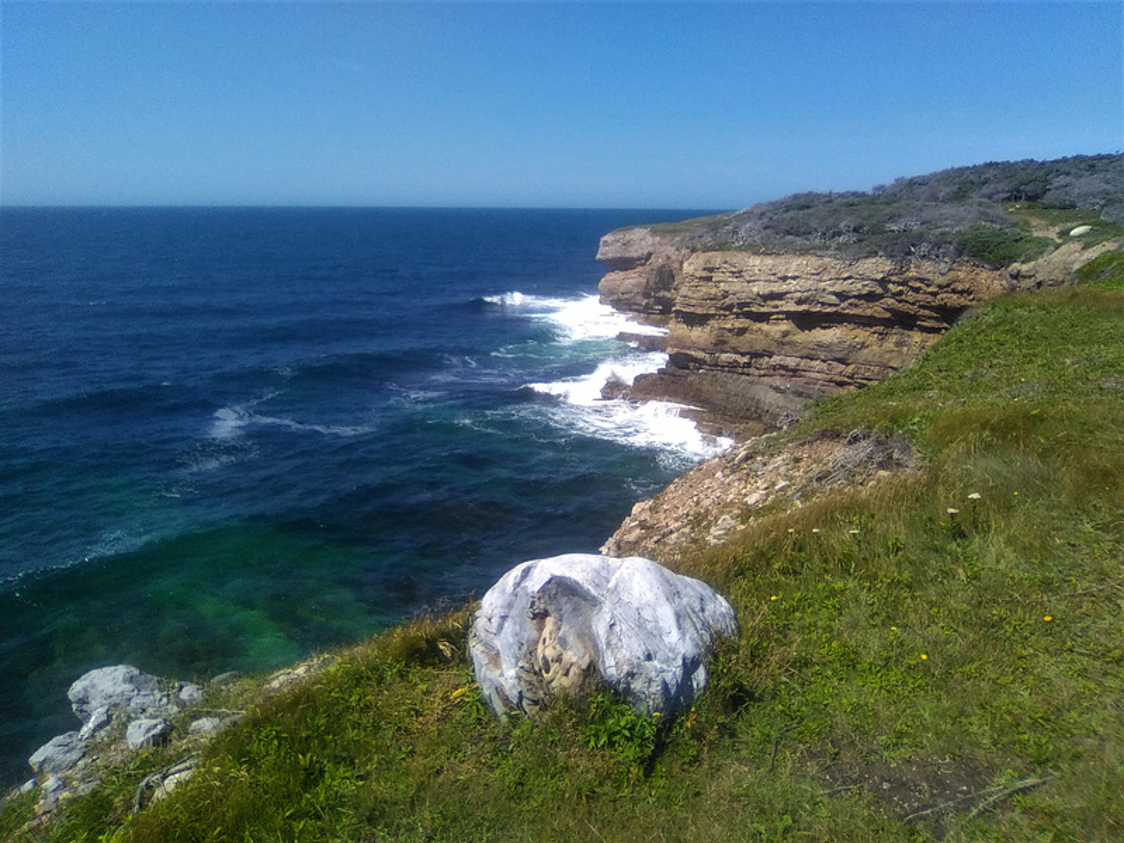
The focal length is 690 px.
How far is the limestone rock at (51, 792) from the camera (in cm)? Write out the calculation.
Opposite edges: (59, 775), (40, 814)
True span: about 36.2 cm
Apparent span = sqrt((59 - 40)^2 + (814 - 775)^2) = 43 px
Depth = focal length * true span / apparent span = 690 * 36.2 / 43 = 580.9 cm
